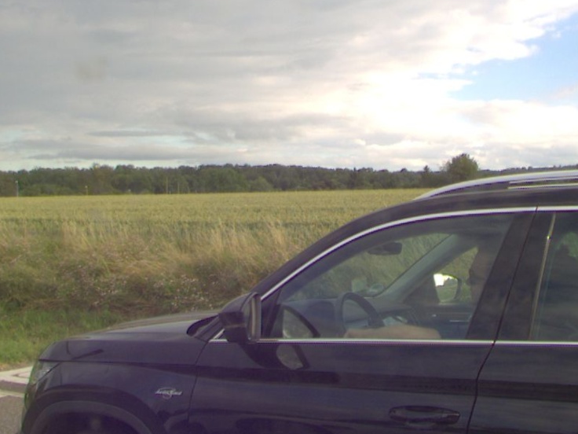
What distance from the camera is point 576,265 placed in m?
2.39

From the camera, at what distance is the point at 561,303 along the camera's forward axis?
2212 millimetres

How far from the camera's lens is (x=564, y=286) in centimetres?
238

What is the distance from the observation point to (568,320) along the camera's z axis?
7.58ft
